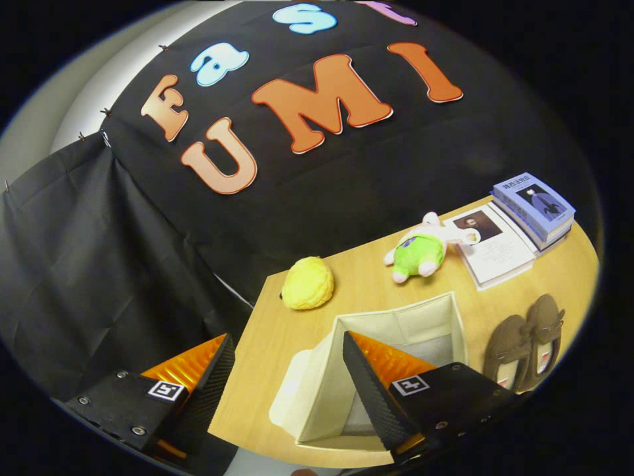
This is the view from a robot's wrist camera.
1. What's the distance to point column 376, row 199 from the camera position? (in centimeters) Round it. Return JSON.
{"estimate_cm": 72}
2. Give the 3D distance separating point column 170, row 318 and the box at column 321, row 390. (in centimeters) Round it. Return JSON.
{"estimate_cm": 89}
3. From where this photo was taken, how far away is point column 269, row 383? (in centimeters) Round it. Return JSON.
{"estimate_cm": 42}
